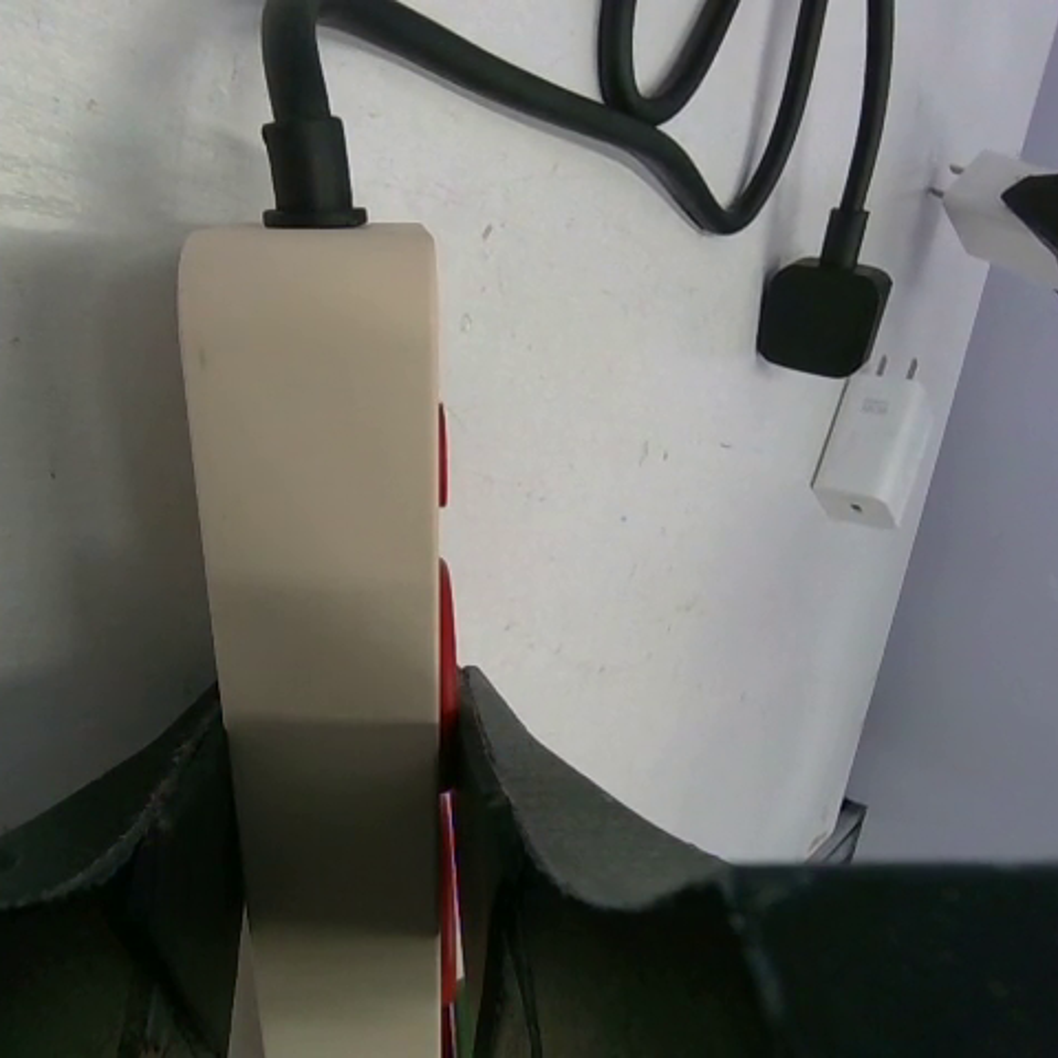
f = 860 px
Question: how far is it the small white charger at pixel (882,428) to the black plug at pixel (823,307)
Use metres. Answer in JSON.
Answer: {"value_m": 0.120}

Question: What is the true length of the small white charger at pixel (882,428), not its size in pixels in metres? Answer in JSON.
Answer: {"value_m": 0.068}

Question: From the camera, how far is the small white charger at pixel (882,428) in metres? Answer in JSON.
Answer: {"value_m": 0.370}

